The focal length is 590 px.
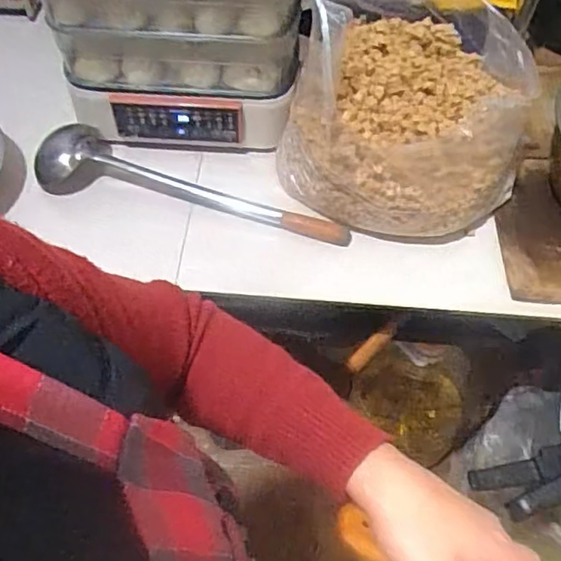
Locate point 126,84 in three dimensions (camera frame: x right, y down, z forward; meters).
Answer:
(-0.236, -0.300, 0.903)

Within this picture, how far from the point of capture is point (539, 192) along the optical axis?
3.023ft

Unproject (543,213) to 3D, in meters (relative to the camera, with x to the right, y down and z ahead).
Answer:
(0.401, -0.102, 0.902)

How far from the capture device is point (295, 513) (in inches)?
56.94

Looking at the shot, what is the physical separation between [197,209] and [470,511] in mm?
650

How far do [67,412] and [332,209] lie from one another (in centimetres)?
66.6

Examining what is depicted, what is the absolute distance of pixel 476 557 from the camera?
1.187ft

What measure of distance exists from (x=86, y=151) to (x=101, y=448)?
2.460ft

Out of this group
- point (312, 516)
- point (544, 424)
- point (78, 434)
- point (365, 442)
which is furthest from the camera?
point (312, 516)

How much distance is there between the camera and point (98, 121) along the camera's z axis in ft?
3.116

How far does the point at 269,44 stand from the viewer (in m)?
0.842

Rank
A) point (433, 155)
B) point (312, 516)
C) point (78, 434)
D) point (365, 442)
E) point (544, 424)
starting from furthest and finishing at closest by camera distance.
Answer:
point (312, 516) > point (544, 424) > point (433, 155) > point (365, 442) > point (78, 434)

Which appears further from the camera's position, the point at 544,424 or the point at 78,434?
the point at 544,424

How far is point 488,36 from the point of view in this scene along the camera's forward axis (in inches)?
34.85

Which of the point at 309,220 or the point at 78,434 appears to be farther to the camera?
the point at 309,220

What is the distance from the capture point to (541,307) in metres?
0.829

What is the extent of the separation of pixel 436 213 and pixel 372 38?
288 mm

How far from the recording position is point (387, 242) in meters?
0.884

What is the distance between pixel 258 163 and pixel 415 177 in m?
0.291

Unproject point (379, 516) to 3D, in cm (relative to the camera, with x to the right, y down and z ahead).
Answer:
(6.2, 14.8, 37.0)

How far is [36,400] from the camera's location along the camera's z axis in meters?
0.239

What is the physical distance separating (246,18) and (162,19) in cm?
12.0

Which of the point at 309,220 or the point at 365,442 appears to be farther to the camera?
the point at 309,220
